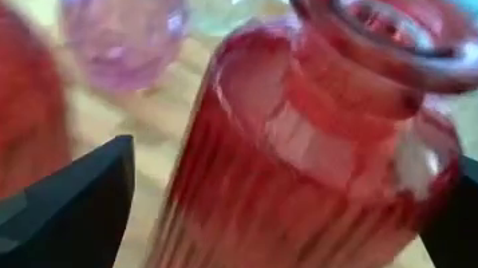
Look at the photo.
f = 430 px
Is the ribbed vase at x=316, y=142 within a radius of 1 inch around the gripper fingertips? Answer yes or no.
No
